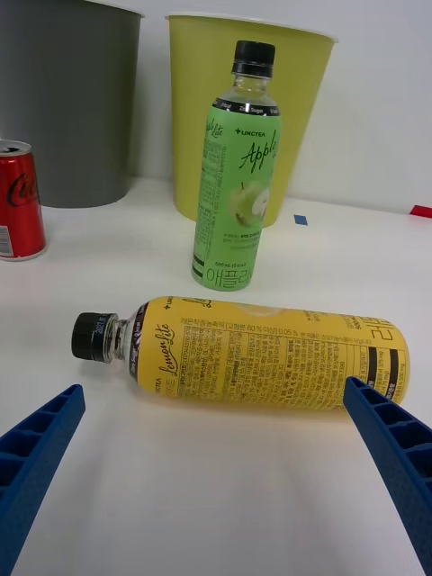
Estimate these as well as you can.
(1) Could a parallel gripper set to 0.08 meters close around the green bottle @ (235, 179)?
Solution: Yes
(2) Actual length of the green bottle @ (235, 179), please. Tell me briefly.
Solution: It comes to about 0.205 meters.
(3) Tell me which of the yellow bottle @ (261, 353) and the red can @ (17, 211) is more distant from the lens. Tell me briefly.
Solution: The red can is more distant.
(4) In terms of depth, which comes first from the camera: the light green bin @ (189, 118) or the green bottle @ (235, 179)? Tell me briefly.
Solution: Looks like the green bottle.
